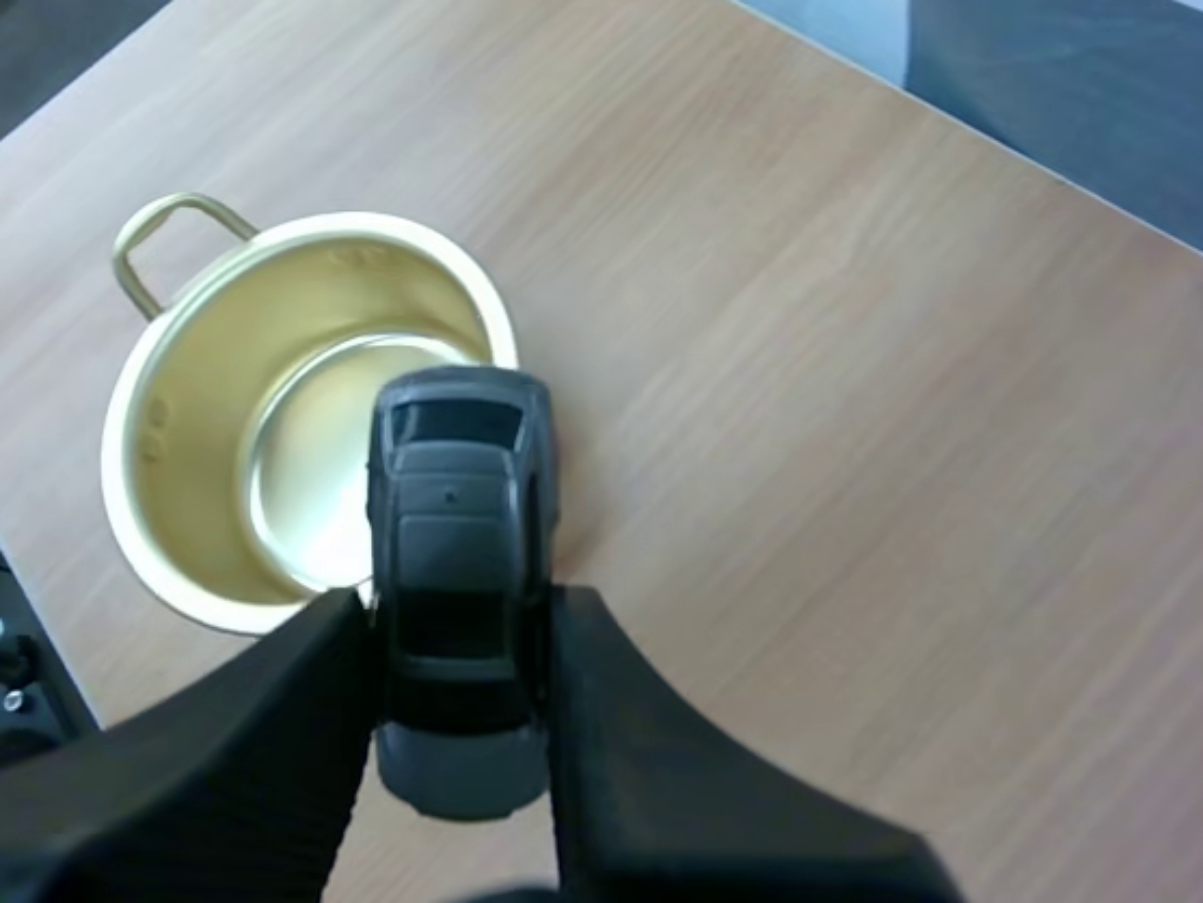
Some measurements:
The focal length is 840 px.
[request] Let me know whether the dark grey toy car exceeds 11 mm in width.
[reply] yes
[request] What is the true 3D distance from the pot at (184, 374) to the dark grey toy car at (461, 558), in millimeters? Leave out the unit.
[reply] 287
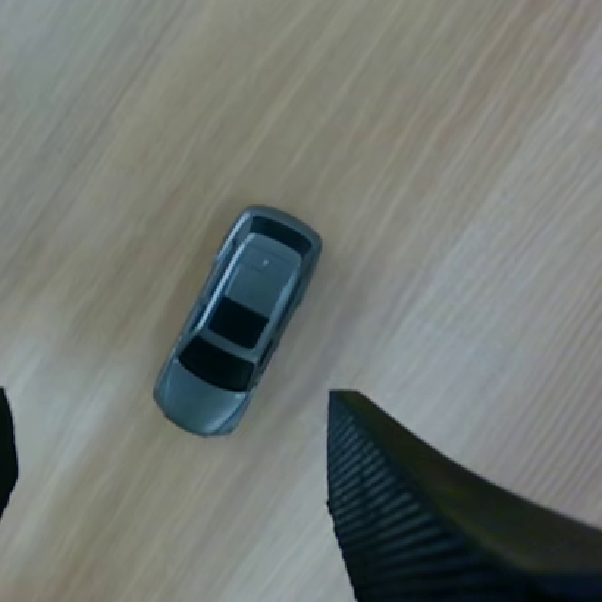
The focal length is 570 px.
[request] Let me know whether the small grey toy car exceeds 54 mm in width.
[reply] no
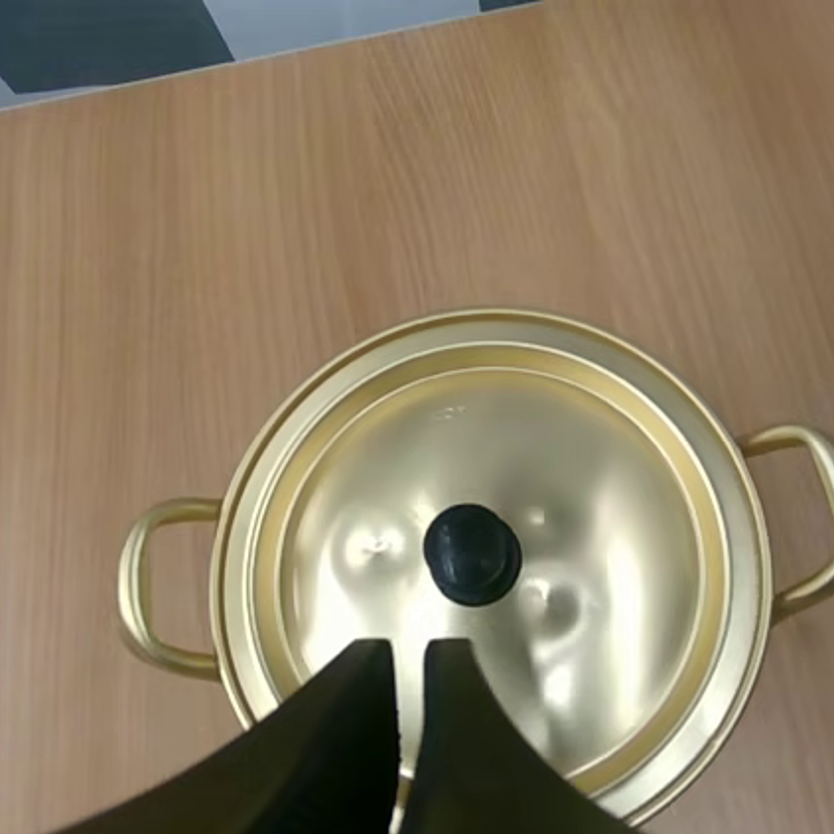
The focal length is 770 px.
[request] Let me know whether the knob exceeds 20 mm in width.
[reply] yes
